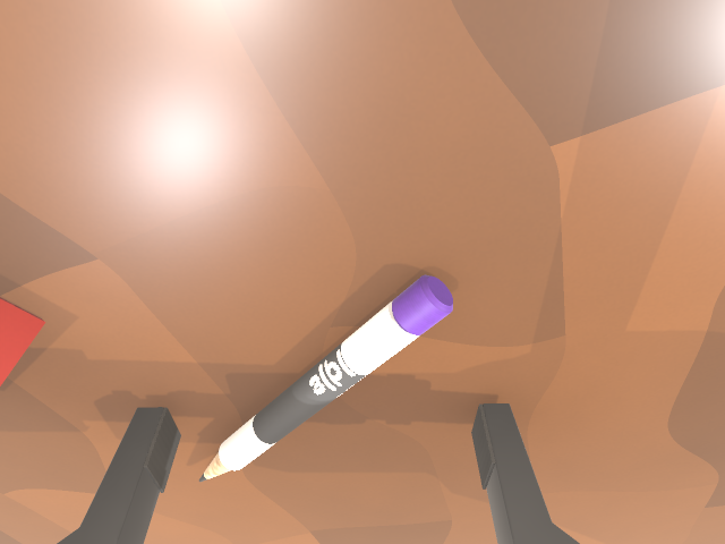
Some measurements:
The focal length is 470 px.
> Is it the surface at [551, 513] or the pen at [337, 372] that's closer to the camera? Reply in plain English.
Looking at the surface at [551, 513] and the pen at [337, 372], the camera sits closer to the pen at [337, 372].
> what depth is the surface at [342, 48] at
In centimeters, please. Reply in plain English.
In this image, the depth of the surface at [342, 48] is roughly 6.5 cm.
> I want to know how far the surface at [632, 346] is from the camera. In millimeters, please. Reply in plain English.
The camera is separated from the surface at [632, 346] by 105 mm.
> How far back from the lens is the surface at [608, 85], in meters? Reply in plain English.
The distance from the camera to the surface at [608, 85] is 0.068 m.
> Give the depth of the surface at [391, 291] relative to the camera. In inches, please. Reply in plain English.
In camera coordinates, the surface at [391, 291] has a depth of 3.7 in.
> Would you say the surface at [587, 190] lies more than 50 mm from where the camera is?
yes
